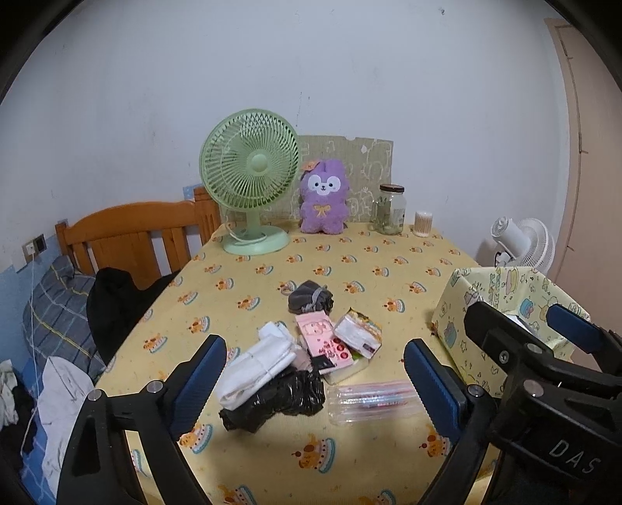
point (295, 393) observed depth = 20 centimetres
camera-to-point (196, 168) distance = 65 centimetres
measured distance point (329, 72) to point (169, 294) = 73 centimetres
farther from camera (point (329, 72) vs point (169, 294)) = Point (329, 72)
point (251, 291) depth from viewpoint = 40 centimetres
viewer distance to point (297, 381) = 21 centimetres
camera range to point (354, 337) = 24 centimetres
